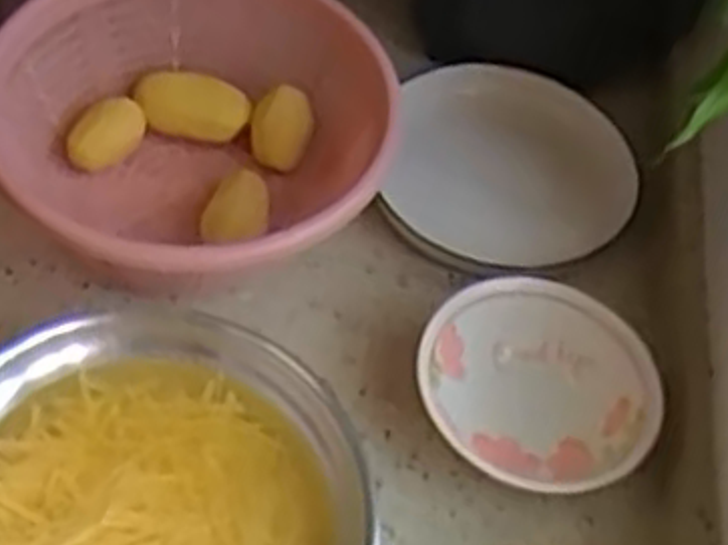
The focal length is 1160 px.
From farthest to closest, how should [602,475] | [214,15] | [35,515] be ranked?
[214,15], [602,475], [35,515]

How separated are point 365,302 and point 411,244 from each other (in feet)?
0.20

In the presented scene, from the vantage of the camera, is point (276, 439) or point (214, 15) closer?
point (276, 439)

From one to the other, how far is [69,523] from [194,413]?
0.10m

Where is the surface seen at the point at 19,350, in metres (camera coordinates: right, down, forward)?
(-0.187, 0.043, 0.619)

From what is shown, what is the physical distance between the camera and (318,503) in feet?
2.22

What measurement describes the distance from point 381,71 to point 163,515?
342 millimetres

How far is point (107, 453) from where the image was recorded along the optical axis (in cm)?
68.4

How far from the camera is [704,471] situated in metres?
0.75

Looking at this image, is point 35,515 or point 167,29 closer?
point 35,515

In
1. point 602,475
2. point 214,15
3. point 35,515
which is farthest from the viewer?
point 214,15

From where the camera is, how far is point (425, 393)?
0.75 meters

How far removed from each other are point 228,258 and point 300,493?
14.5 cm

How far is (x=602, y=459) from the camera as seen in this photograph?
2.498 ft

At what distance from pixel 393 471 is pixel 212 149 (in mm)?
284

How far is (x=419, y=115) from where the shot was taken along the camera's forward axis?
91.5 centimetres

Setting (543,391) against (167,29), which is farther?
(167,29)

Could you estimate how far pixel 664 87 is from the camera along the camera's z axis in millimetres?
971

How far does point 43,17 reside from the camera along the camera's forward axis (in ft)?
2.69

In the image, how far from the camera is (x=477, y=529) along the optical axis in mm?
744

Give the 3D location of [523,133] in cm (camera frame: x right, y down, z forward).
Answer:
(12.2, -10.7, 90.6)

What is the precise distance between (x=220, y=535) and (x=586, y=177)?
1.321 feet

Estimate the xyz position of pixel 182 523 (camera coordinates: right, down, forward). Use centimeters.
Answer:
(-10.4, 14.3, 66.5)
